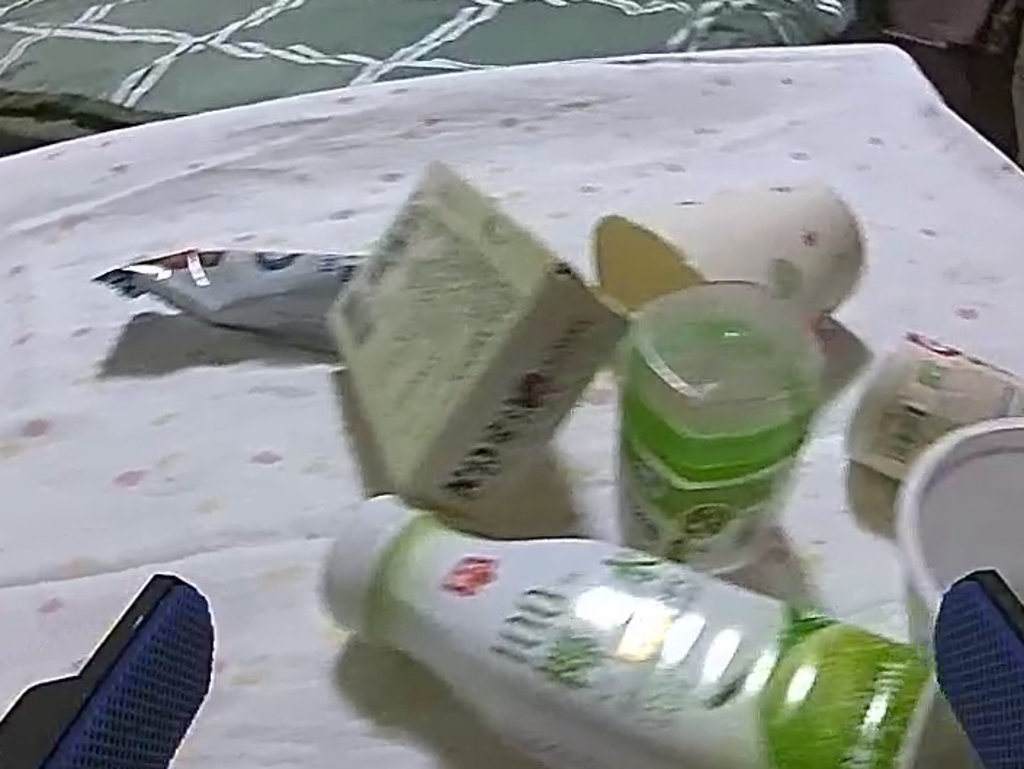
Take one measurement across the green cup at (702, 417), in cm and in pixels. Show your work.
Actual span ≈ 5.2 cm
Endpoints: (618, 390), (799, 450)
Apparent span = √((799 - 618)² + (450 - 390)²) = 191 px
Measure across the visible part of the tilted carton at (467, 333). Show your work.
Actual span ≈ 7.7 cm
Endpoints: (378, 459), (536, 238)
Apparent span = √((536 - 378)² + (459 - 238)²) = 272 px
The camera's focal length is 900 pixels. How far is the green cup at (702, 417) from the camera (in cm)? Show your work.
Distance from the camera = focal length · actual span / apparent span = 900 · 5.2 / 191 = 24.5 cm
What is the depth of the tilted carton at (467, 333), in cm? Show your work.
Distance from the camera = focal length · actual span / apparent span = 900 · 7.7 / 272 = 25.5 cm
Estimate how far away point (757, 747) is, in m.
0.163
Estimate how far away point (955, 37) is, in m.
2.712
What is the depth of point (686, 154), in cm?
46.3
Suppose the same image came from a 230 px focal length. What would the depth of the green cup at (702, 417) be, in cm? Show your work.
Distance from the camera = focal length · actual span / apparent span = 230 · 5.2 / 191 = 6.3 cm
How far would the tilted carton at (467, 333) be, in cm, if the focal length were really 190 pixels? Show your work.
Distance from the camera = focal length · actual span / apparent span = 190 · 7.7 / 272 = 5.4 cm
